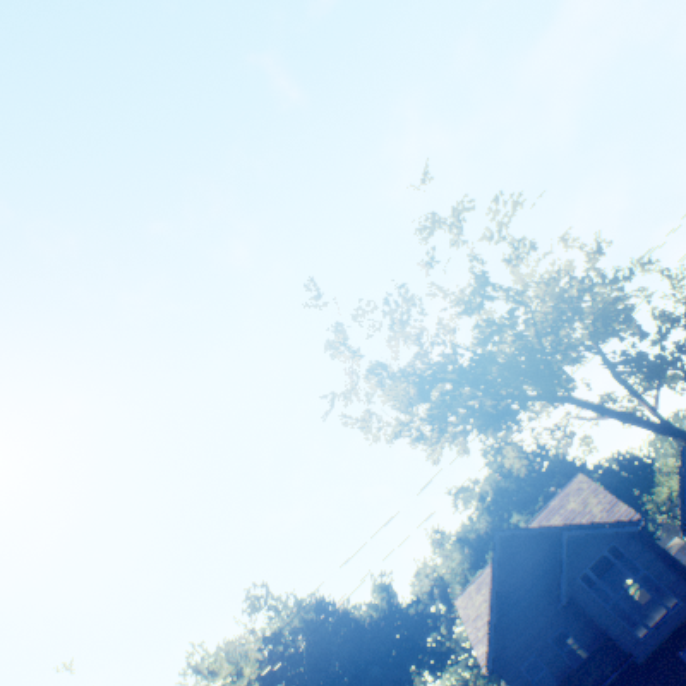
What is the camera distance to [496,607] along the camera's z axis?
2907 centimetres

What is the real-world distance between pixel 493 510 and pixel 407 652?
20.8m

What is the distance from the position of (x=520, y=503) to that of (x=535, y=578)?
37.9 m

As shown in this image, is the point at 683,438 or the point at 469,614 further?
the point at 469,614

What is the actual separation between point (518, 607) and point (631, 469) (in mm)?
44707

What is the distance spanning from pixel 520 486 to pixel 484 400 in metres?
51.1

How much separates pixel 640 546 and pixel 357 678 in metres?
37.1

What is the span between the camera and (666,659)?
25242 millimetres

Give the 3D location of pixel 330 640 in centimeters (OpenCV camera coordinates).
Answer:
(-135, 2934, 5315)

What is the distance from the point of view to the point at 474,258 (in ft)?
63.5

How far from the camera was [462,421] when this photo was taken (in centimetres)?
1954

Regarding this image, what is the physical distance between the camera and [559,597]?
26.4 meters

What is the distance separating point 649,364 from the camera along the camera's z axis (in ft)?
71.2

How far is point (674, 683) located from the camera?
81.4 ft

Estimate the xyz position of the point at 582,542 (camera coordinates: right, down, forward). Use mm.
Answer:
(11679, 9905, 27408)

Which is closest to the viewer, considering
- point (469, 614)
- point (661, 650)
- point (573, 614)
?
point (661, 650)

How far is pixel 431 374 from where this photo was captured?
24014 mm

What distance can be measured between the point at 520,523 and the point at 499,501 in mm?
5363

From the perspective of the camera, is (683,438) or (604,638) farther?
(604,638)

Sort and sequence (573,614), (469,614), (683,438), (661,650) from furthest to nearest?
1. (469,614)
2. (573,614)
3. (661,650)
4. (683,438)

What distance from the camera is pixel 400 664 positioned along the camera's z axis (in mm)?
57764

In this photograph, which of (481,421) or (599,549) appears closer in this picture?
(481,421)

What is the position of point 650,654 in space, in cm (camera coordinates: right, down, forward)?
(1399, 1430, 2554)
